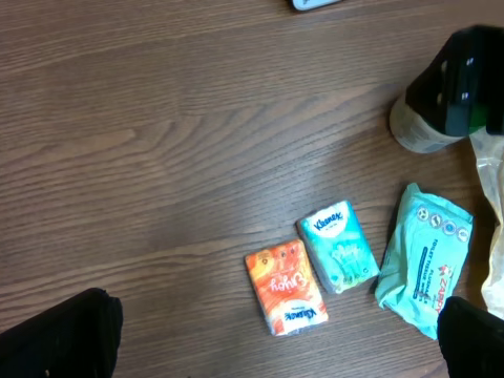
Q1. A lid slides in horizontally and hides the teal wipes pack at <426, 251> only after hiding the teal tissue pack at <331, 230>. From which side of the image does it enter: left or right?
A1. Left.

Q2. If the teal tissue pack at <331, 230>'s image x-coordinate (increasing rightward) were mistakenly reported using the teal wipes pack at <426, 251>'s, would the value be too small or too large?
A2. Too large.

